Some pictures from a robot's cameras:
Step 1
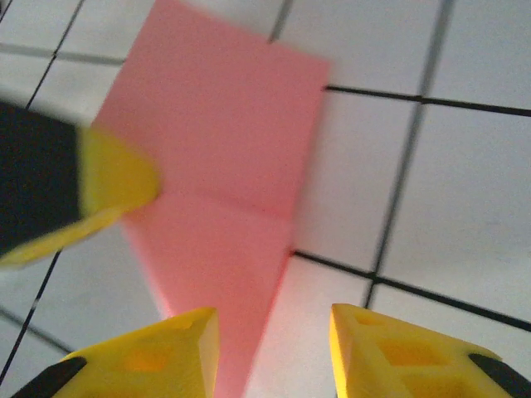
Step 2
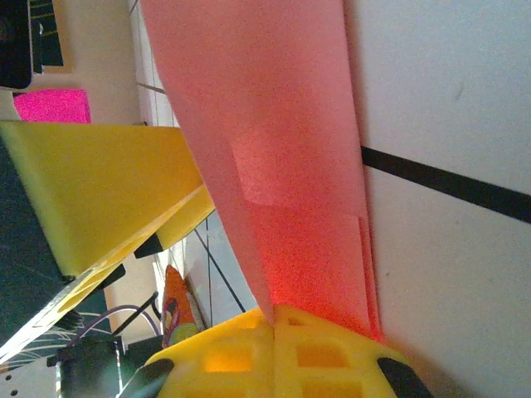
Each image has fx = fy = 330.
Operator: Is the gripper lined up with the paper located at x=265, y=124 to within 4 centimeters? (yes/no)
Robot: No.
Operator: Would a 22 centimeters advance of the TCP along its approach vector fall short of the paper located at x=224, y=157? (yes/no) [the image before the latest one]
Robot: No.
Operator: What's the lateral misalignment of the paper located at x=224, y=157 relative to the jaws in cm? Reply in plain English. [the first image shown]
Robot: About 2.4 centimeters left, I think.
